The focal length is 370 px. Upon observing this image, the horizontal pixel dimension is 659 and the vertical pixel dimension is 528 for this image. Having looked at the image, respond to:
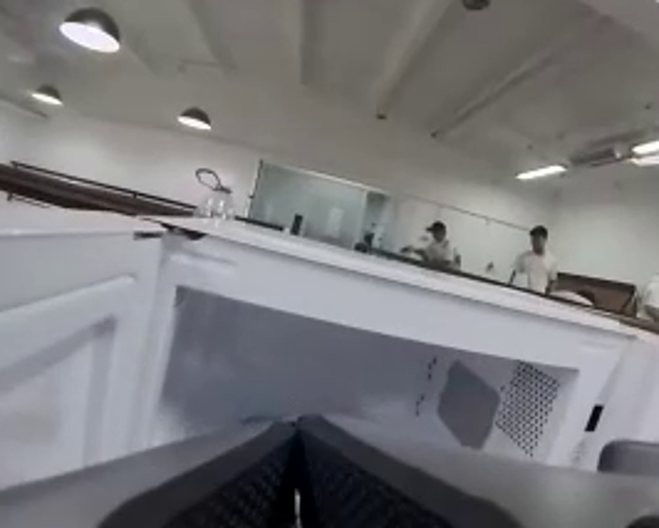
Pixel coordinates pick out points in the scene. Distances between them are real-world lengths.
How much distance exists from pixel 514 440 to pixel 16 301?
33.5 cm

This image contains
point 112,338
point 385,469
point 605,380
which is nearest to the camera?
point 385,469

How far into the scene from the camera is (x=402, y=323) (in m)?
0.22

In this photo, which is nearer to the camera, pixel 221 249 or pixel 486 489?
pixel 486 489

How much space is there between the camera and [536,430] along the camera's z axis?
0.26 metres

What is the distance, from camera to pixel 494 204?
4.29 metres

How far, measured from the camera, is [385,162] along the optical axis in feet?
13.63

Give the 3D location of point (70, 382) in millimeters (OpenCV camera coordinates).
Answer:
(-103, 50, 127)

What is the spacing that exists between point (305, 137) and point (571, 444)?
4.07m

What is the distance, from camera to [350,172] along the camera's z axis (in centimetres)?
409.8

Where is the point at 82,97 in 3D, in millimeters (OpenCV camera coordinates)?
(-2770, -1890, 3454)

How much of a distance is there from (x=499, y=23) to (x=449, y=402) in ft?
9.52

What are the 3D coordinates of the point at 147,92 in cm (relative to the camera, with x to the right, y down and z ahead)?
(-200.2, -191.6, 361.0)

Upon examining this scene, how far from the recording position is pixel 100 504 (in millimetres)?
57

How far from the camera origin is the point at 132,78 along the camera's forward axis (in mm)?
3571

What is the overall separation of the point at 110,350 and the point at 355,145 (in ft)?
13.78

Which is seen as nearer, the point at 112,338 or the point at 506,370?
the point at 112,338

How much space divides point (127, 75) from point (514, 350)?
4645 mm

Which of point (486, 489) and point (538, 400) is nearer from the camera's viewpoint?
point (486, 489)

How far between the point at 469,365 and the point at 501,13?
110.15 inches

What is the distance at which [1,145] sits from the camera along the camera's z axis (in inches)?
126.81

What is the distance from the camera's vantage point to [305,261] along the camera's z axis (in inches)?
8.01

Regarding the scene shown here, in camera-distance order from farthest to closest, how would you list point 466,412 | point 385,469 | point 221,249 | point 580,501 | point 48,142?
point 48,142, point 466,412, point 221,249, point 385,469, point 580,501
